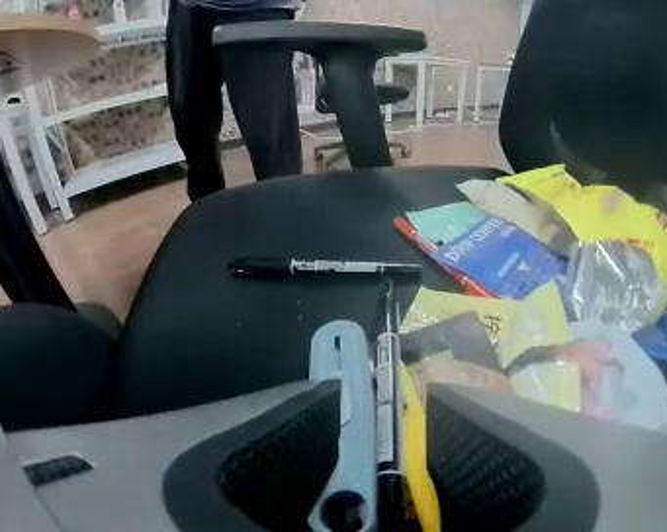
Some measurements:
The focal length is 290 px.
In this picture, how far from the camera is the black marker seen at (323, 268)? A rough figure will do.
7 in.
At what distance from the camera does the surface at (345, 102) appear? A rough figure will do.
12 in.
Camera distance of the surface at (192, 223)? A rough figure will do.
10 in.
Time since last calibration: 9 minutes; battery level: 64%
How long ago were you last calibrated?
I was last calibrated 9 minutes ago.
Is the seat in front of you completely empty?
No, it has items on it.
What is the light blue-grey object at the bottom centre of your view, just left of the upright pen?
It looks like a utility knife.
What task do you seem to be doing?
I seem to be picking up or sorting small items lying on a chair seat.
